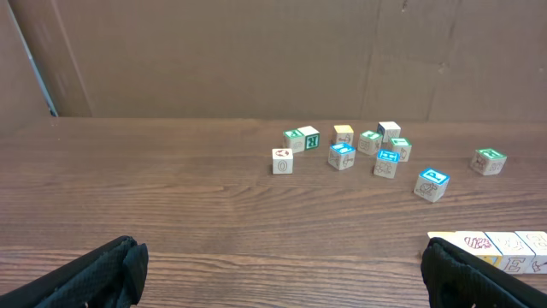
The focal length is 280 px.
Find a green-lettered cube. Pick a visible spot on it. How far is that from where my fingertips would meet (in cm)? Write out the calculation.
Where the fingertips would meet: pixel (271, 253), depth ≈ 9.5 cm
Green-lettered cube: pixel (489, 159), depth ≈ 41.3 cm
Ahead = object depth − fingertip depth = 41.3 − 9.5 = 31.8 cm
Right of the fingertips ≈ 32.5 cm
Down from the fingertips ≈ -2.7 cm
Total distance = √(ahead² + right² + down²) = √(31.8² + 32.5² + (-2.7)²) = 45.5 cm
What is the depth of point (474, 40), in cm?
52.2
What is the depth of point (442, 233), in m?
0.285
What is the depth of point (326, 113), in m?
0.618
